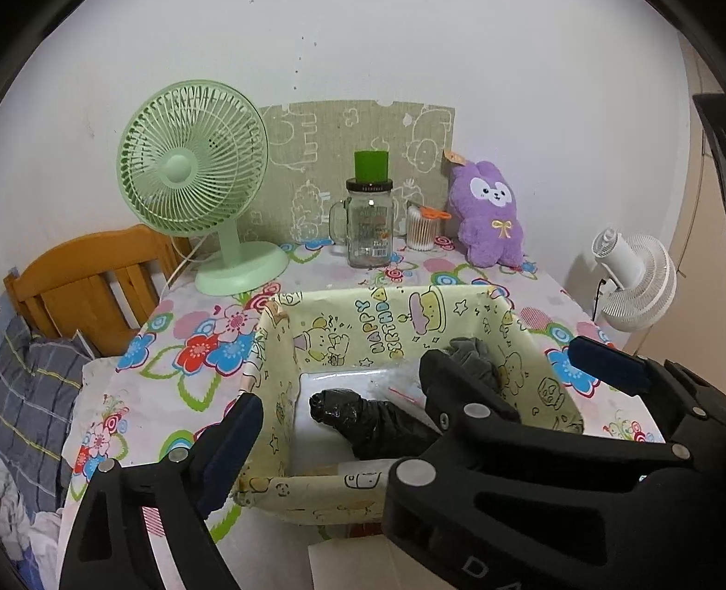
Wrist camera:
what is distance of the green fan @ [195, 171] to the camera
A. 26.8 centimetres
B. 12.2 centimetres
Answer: A
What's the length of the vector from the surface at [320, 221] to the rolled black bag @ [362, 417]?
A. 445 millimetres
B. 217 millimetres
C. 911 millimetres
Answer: A
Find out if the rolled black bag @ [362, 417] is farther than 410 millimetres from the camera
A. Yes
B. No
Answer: B
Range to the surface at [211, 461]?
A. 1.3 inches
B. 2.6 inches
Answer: B
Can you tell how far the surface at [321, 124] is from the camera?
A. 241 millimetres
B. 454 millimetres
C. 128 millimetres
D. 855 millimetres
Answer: B
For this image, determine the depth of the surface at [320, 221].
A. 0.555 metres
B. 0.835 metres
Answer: A
